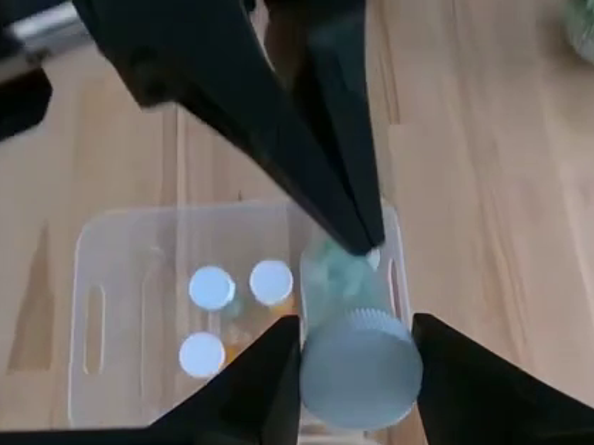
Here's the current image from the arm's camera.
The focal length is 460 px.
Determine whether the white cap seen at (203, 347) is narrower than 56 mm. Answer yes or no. Yes.
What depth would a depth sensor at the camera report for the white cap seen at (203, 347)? 273 mm.
